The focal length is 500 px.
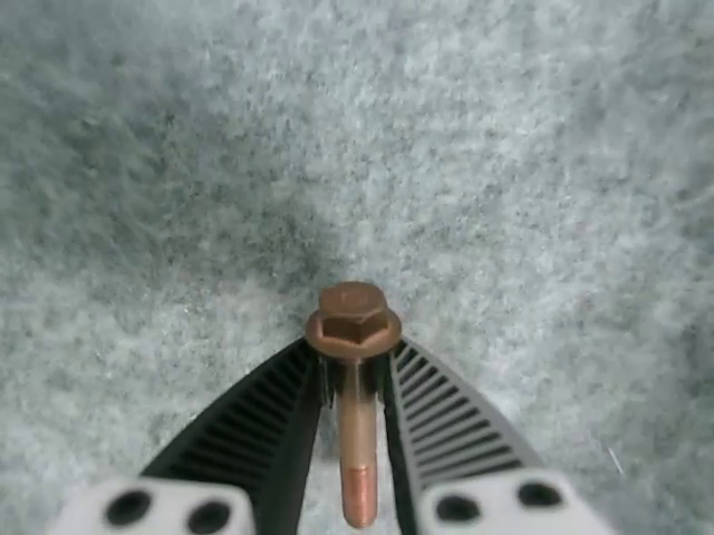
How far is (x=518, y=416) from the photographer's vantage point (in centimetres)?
14.7

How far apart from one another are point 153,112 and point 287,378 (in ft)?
0.26

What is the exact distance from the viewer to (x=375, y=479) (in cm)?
13.0

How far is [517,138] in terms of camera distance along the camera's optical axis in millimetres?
136

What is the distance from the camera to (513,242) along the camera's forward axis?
140 mm

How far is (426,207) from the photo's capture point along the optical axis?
0.14m

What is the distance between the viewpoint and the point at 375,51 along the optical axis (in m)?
0.13

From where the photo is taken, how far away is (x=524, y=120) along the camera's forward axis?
0.14 meters

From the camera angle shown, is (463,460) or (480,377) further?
(480,377)

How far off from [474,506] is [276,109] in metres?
0.11

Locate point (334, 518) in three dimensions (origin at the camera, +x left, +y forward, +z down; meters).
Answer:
(0.007, 0.152, 0.076)

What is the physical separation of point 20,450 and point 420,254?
12.9cm

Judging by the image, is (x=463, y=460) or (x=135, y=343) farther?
(x=135, y=343)

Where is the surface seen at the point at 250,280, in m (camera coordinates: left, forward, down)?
(0.030, 0.141, 0.004)

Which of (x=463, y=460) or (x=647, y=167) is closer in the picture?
(x=463, y=460)

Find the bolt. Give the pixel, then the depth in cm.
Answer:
(351,336), 11.1 cm

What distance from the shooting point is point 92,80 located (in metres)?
0.13
